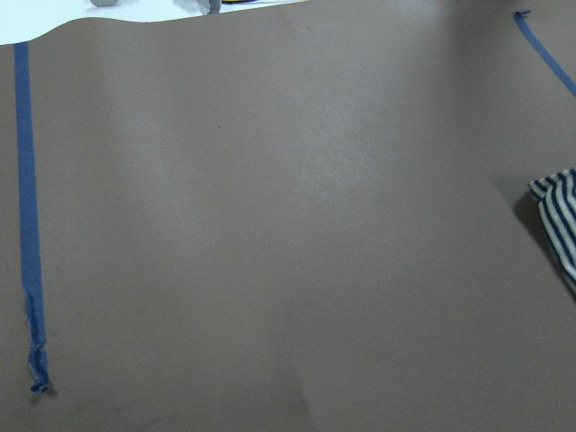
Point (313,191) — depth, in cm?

Around 26.6 centimeters

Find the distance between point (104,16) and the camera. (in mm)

Around 491 millimeters

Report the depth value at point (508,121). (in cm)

Around 30.7 centimeters

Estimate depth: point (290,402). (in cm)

Around 20.6 centimeters

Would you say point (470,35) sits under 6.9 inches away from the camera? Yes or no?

No

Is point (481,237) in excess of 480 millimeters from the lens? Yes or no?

No

